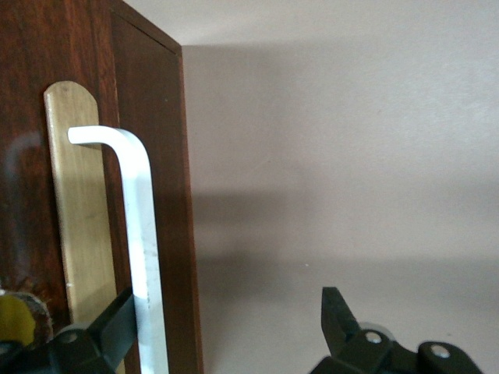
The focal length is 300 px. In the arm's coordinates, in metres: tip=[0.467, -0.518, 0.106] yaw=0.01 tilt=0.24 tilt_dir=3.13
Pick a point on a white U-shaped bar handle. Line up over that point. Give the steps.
White U-shaped bar handle: at (129, 148)
Going straight down, the gripper lands at: (271, 247)
Offset right in the image ≈ -0.030 m
Offset up in the image ≈ 0.083 m
Image right, in the arm's axes = (cos(yaw), sin(yaw)) = (cos(0.01), sin(0.01)) = (1.000, 0.010)
Image up, in the arm's axes = (-sin(yaw), cos(yaw)) = (-0.010, 1.000)
Move = offset right · image right + offset up · image up = -0.030 · (1.000, 0.010) + 0.083 · (-0.010, 1.000) = (-0.031, 0.083) m
Target = tip + move = (0.467, -0.518) + (-0.031, 0.083) = (0.436, -0.435) m
Distance to move = √((-0.031)² + 0.083²) = 0.089 m
Already lined up (within 0.02 m)? 0.089 ≥ 0.02, so no
